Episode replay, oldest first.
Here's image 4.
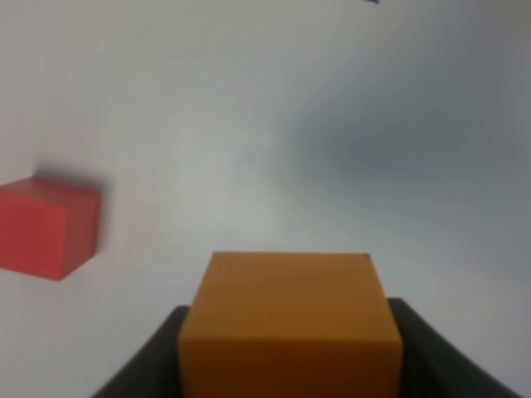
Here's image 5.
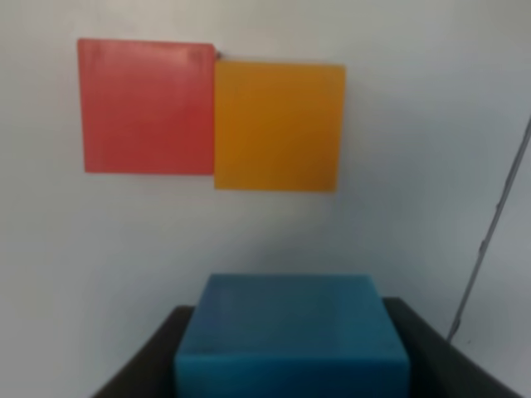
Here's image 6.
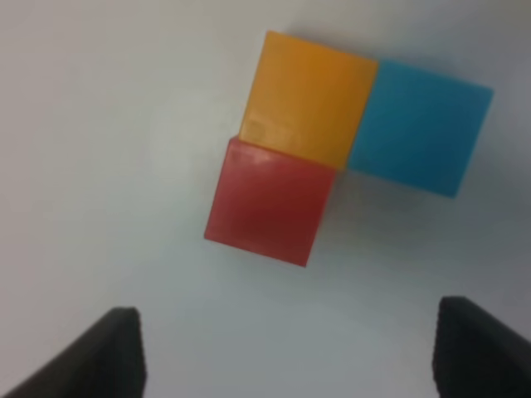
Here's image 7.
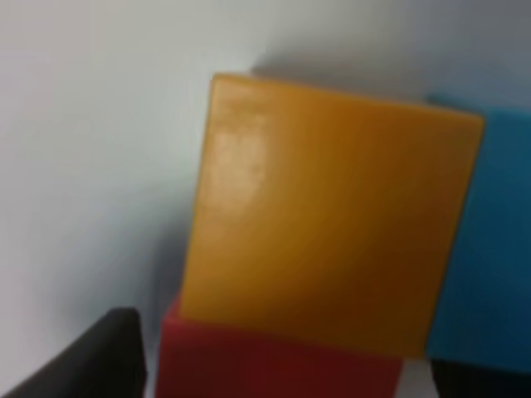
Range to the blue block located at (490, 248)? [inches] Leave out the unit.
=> 3
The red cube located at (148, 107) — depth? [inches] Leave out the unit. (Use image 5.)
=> 6
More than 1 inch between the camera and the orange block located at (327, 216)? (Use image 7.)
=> yes
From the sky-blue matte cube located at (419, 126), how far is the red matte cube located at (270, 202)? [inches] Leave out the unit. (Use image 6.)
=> 2
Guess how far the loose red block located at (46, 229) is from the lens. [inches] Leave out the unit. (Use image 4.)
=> 10
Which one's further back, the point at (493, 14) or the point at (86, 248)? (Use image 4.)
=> point at (86, 248)
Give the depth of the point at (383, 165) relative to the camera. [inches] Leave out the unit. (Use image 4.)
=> 11
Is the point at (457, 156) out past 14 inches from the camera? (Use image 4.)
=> no
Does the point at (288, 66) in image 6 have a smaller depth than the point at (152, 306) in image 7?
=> no
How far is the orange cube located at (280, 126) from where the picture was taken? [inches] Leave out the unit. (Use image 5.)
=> 6
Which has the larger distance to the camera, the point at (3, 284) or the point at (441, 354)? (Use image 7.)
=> point at (3, 284)
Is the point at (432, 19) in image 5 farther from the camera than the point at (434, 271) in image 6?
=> no
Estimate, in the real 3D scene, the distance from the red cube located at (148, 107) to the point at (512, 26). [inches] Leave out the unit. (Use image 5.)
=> 5
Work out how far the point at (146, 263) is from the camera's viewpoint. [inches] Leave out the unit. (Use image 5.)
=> 8
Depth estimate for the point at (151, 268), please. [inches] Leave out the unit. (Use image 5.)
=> 8
